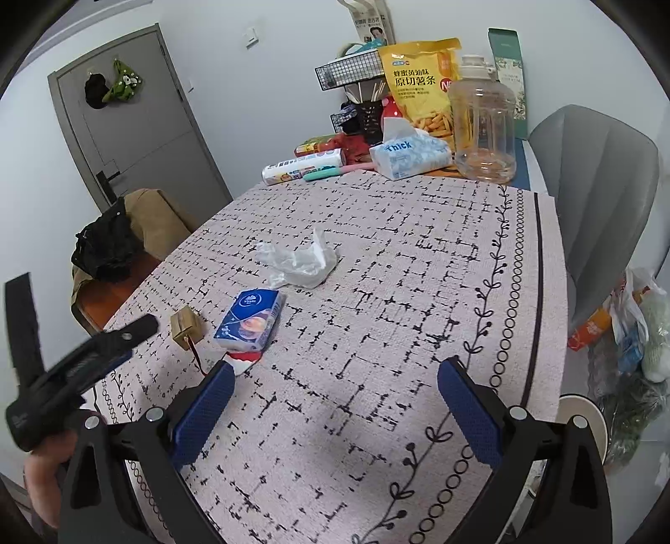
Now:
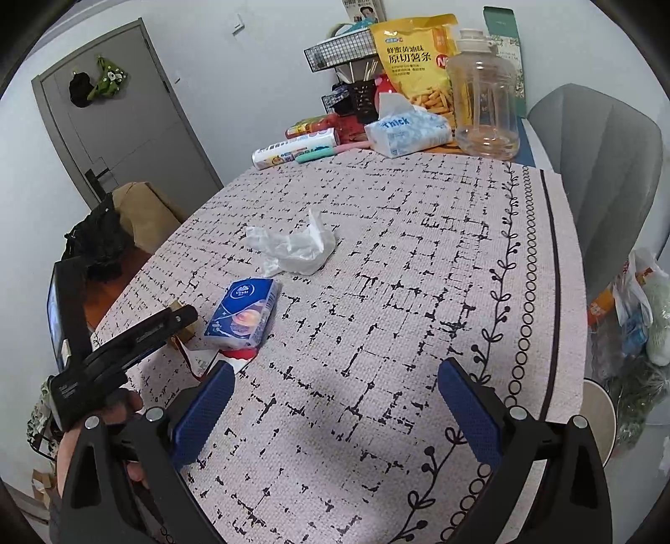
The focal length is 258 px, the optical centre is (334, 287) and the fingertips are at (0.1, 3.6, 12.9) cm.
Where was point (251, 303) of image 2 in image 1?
[258, 311]
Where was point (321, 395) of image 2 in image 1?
[317, 394]
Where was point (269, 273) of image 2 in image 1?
[275, 285]
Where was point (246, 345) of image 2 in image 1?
[252, 349]
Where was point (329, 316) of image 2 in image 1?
[328, 326]
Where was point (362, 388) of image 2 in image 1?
[353, 390]
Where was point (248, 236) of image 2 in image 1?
[257, 251]
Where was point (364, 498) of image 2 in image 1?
[350, 487]
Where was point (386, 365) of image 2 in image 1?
[375, 370]
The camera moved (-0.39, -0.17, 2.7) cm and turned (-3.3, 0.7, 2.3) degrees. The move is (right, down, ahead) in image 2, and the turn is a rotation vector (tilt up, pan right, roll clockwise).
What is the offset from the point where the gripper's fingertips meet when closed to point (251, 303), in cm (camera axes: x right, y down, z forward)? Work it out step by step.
Same point in image 1: (258, 311)
Lens distortion: small
With the camera's turn undone = (258, 311) rotated by (3.3, -0.7, -2.3) degrees = (256, 299)
Disparity in x = 256 - 251 = 5 px, too small to triangulate
Depth by eye: about 23.4 cm
Right of the camera: about -7.9 cm
Down from the camera: about 1.5 cm
Offset = (right, down, depth) - fingertips = (-7.9, 1.5, 23.4) - (0.1, 3.6, 12.9) = (-8.0, -2.1, 10.5) cm
Between the fingers? no
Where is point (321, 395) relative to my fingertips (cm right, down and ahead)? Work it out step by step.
Same point in image 1: (317, 394)
Lens distortion: small
With the camera's turn undone = (317, 394) rotated by (3.3, -0.7, -2.3) degrees = (318, 378)
Disparity in y = 378 - 395 = -17 px
Pixels from centre = 378 - 287 = 91 px
Depth = (focal length * move down - pixels from centre * move ahead) / disparity = (258 * (-0.17) - 91 * 2.7) / (-17) = (-43.86 - 245.7) / (-17) = -289.56 / (-17) = 17.0 cm
Right of the camera: about -0.9 cm
Down from the camera: about 7.7 cm
Offset = (right, down, depth) - fingertips = (-0.9, 7.7, 17.0) - (0.1, 3.6, 12.9) = (-1.0, 4.1, 4.1) cm
Between the fingers? no
